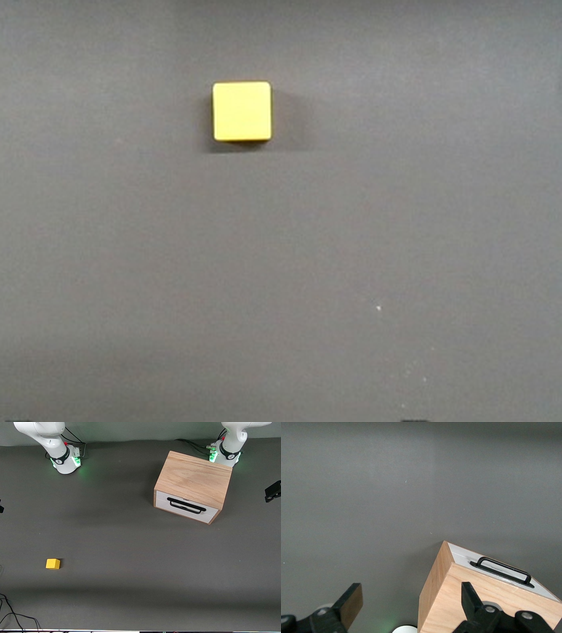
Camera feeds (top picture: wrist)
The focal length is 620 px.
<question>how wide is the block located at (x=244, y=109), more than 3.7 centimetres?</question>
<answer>yep</answer>
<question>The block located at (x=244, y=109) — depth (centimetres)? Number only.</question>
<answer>54.5</answer>
